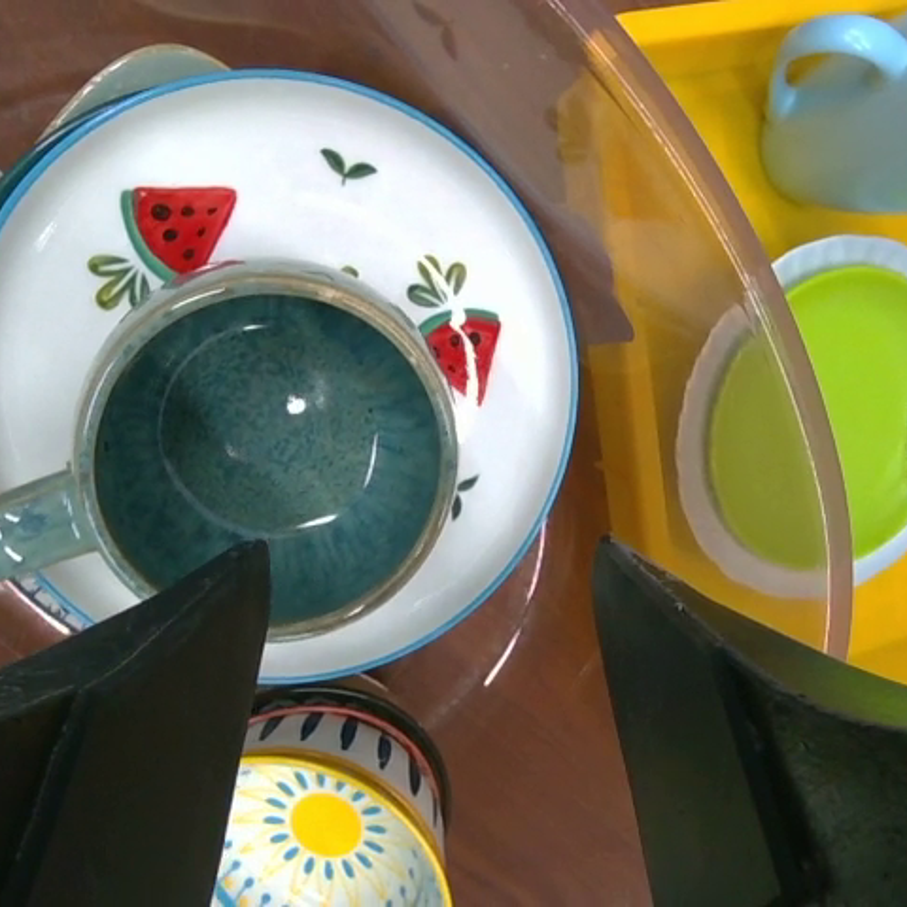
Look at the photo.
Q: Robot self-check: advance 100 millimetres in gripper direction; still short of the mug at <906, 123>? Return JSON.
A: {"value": true}
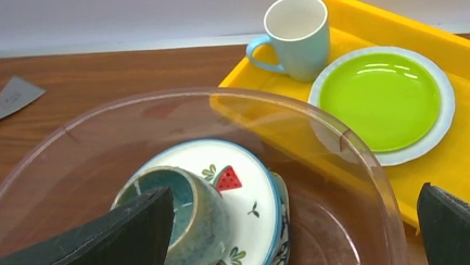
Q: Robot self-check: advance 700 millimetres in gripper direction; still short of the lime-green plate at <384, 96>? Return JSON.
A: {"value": false}
